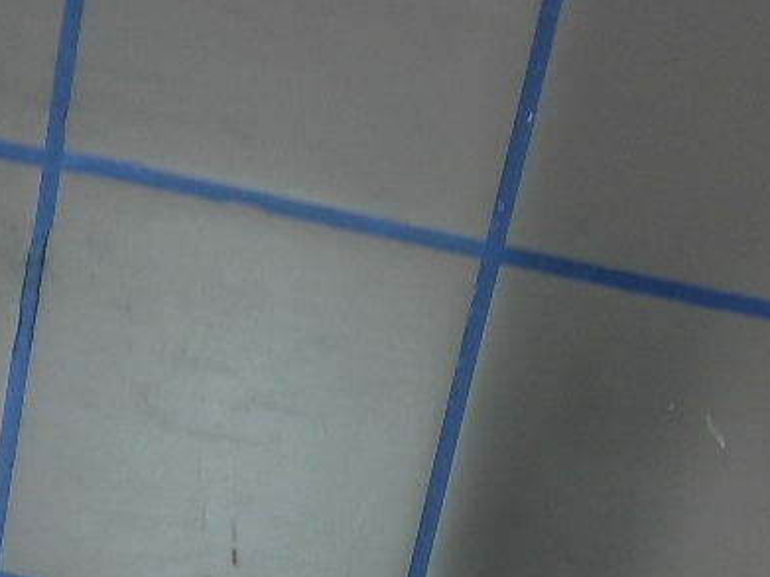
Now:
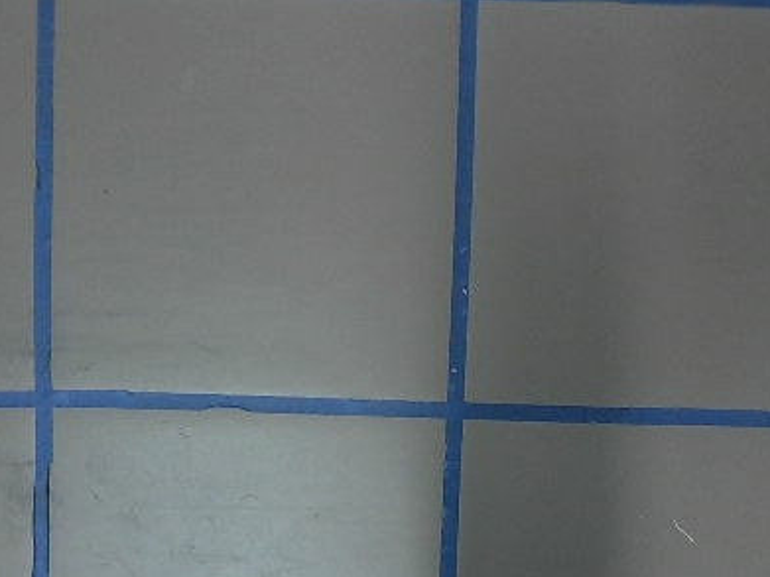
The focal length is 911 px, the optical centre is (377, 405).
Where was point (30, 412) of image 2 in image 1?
[37, 170]
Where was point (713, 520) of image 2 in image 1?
[752, 426]
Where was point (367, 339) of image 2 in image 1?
[412, 156]
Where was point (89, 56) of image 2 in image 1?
out of view
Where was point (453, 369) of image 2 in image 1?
[500, 205]
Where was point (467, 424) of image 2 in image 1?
[503, 269]
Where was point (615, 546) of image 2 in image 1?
[638, 434]
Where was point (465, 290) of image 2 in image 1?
[531, 119]
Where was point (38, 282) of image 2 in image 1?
[66, 28]
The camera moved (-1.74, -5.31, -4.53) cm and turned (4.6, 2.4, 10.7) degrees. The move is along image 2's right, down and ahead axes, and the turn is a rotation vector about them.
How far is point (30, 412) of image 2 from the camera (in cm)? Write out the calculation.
In image 1: (37, 170)
Lens distortion: small
Corrected for the turn = (37, 170) rotated by (-4.6, -2.4, -10.7) degrees = (-33, 313)
Parallax in y = 313 - 412 = -99 px
Pixels from centre = 313 - 405 = -92 px
Depth = (focal length * move down - pixels from centre * move ahead) / parallax = (911 * (-5.31) - (-92) * (-4.53)) / (-99) = (-4837.41 - 416.76) / (-99) = -5254.17 / (-99) = 53.1 cm
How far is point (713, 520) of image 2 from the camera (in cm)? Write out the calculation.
In image 1: (752, 426)
Lens distortion: small
Corrected for the turn = (752, 426) rotated by (-4.6, -2.4, -10.7) degrees = (713, 432)
Parallax in y = 432 - 520 = -88 px
Pixels from centre = 432 - 405 = 27 px
Depth = (focal length * move down - pixels from centre * move ahead) / parallax = (911 * (-5.31) - 27 * (-4.53)) / (-88) = (-4837.41 - (-122.31)) / (-88) = -4715.1 / (-88) = 53.6 cm
